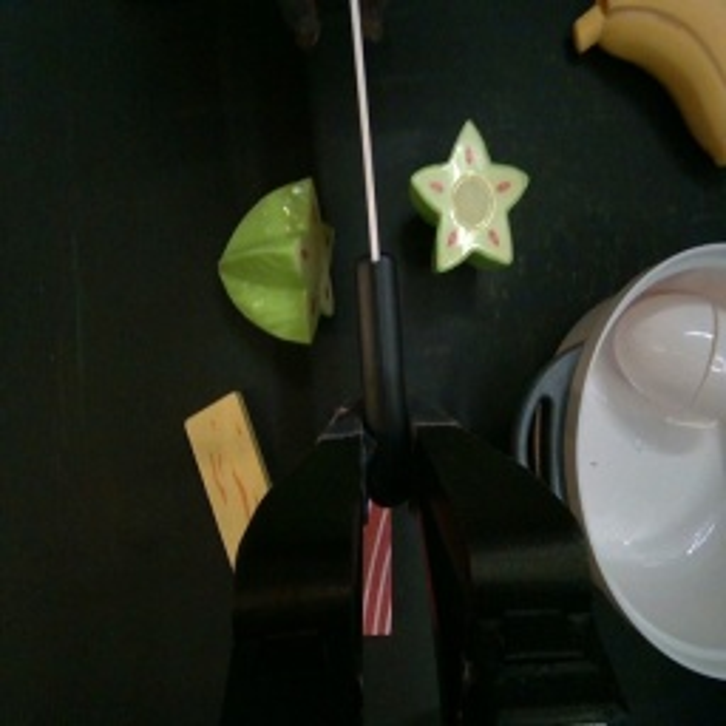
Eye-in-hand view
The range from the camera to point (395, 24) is 22 cm.
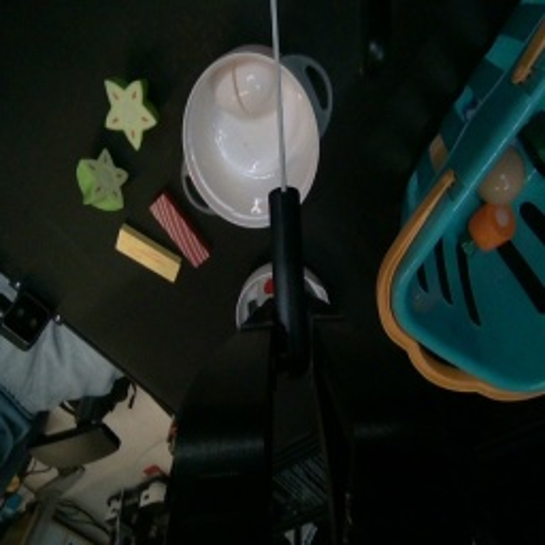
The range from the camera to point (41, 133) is 35 cm.
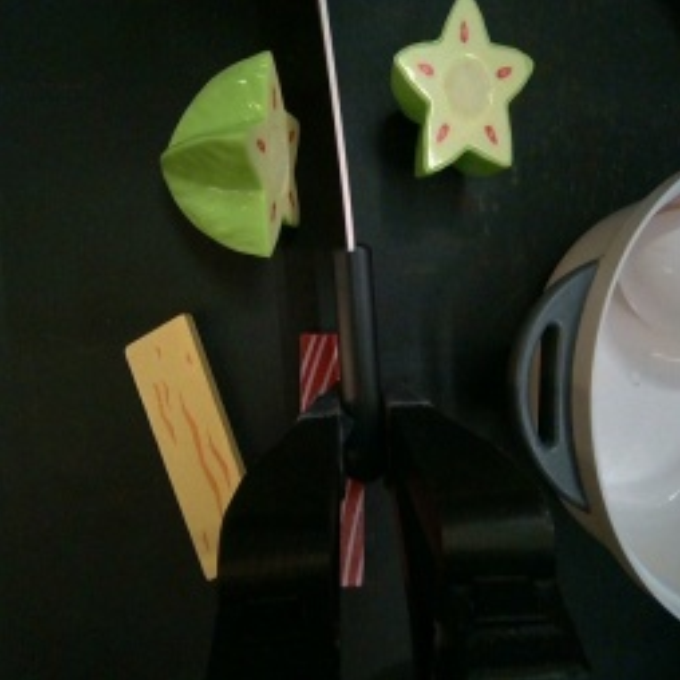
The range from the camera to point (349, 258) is 12 cm.
